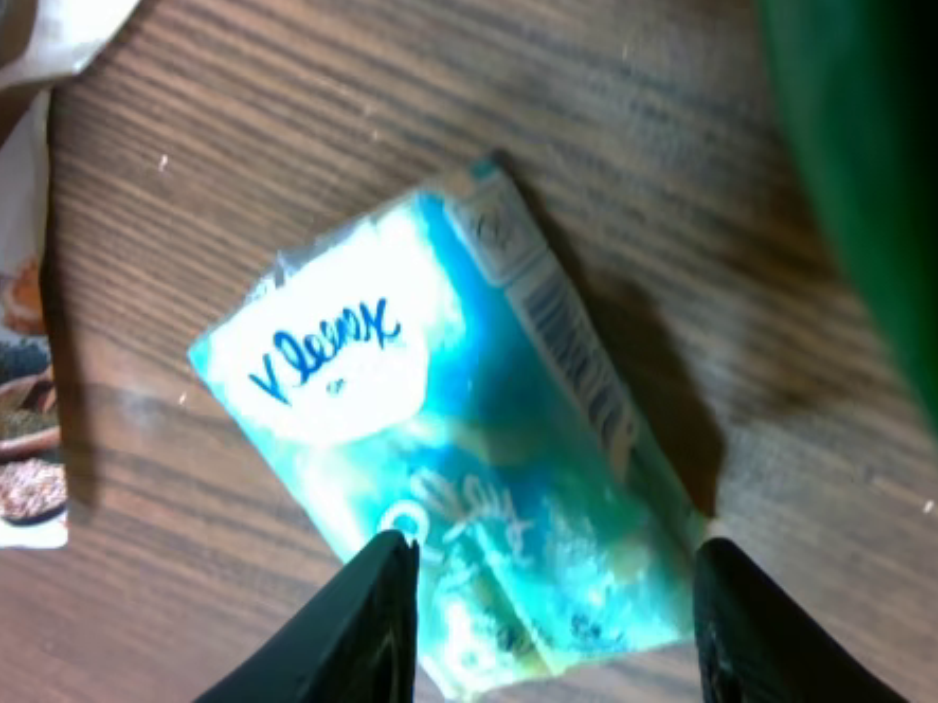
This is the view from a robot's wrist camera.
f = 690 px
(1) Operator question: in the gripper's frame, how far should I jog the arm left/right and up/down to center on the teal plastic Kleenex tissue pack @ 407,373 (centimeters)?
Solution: Left: 2.3 centimeters, up: 2.5 centimeters.
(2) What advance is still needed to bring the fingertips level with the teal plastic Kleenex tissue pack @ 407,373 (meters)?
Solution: Approximately 0.011 meters.
